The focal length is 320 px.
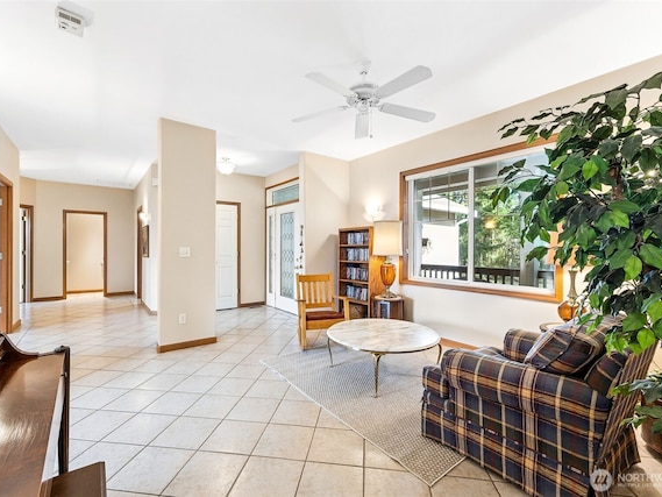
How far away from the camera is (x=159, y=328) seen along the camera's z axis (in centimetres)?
361

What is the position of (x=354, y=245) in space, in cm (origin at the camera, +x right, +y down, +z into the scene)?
(35, -5, 488)

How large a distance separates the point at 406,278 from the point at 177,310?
117 inches

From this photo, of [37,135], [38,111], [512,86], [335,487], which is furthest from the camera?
[37,135]

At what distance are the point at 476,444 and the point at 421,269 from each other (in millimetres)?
2837

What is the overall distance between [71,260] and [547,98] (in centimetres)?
1038

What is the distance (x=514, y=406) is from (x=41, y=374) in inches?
82.4

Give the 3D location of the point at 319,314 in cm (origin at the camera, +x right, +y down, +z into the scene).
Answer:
(-14, 79, 387)

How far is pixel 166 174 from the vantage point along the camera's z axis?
12.0 ft

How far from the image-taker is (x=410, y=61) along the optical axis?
2.57 metres

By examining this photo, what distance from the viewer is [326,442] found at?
2.05 m

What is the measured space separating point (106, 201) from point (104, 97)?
17.6ft

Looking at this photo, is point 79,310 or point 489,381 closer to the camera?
point 489,381

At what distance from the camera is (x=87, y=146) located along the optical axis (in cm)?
470

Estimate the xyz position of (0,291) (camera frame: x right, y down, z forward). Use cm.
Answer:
(-444, 58, 427)

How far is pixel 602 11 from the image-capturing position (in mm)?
2080

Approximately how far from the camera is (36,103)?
3.33m

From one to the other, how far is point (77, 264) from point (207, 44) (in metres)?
8.54

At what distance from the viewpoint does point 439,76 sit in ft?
9.19

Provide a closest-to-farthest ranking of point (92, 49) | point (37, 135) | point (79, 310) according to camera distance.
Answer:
point (92, 49), point (37, 135), point (79, 310)

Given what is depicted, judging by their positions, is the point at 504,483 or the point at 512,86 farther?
the point at 512,86

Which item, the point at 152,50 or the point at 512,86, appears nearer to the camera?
the point at 152,50

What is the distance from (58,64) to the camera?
261 centimetres
